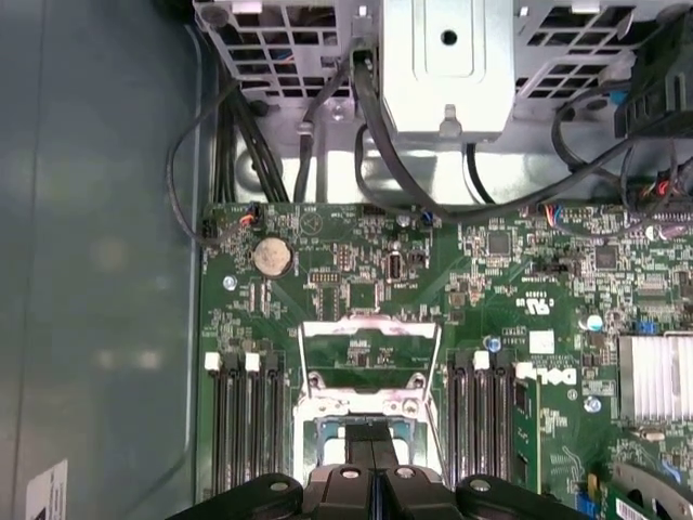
Operator: whats closer to the camera pixel (355, 475) or pixel (97, 490)
Robot: pixel (355, 475)
Operator: Which one is more distant from the lens: pixel (177, 109) or pixel (547, 109)?
Robot: pixel (547, 109)
Operator: what is distance between pixel (279, 387) and pixel (547, 109)
Answer in inches. Leave out the unit.
Robot: 8.7
Operator: So how far is pixel (54, 23) from pixel (97, 490) (inches)? Leave out the unit.
Robot: 5.9
Operator: What distance is pixel (79, 373) from the camera at (inches)? Leave out the unit.
Robot: 5.4
